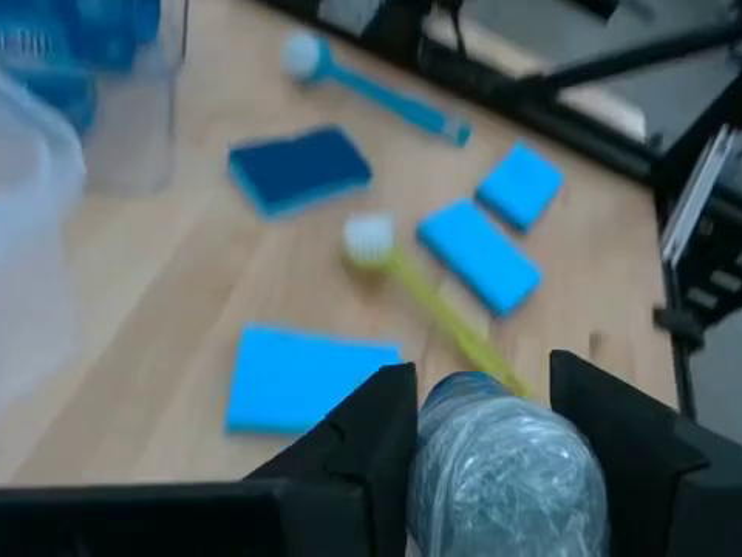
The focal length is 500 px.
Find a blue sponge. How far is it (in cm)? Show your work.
Location: (461, 237)
Opposite edges: (438, 212), (523, 298)
Apparent span = sqrt((523 - 438)**2 + (298 - 212)**2) = 121 px
Actual span ~ 10.2 cm
Depth = focal length * actual span / apparent span = 500 * 10.2 / 121 = 42.1 cm
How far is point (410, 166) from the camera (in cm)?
47.1
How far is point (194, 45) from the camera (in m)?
0.455
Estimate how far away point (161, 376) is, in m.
0.290
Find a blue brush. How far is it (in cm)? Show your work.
Location: (309, 64)
Opposite edges: (285, 49), (468, 124)
Apparent span = sqrt((468 - 285)**2 + (124 - 49)**2) = 198 px
Actual span ~ 19.4 cm
Depth = focal length * actual span / apparent span = 500 * 19.4 / 198 = 49.0 cm
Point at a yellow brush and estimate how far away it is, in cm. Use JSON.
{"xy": [374, 254], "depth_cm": 36.5}
